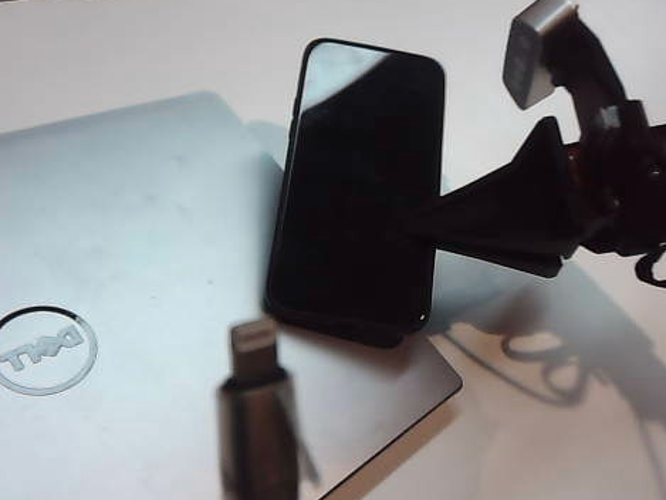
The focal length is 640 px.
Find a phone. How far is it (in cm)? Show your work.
Position in the image: (358, 189)
Endpoints: (281, 182), (428, 204)
Span in the image = √((428 − 281)² + (204 − 182)²) = 149 px
Real span ≈ 7.7 cm
Depth = focal length × real span / span in the image = 640 × 7.7 / 149 = 33.1 cm
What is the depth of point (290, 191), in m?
0.323
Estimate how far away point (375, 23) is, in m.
0.547
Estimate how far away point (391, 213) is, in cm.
32.9
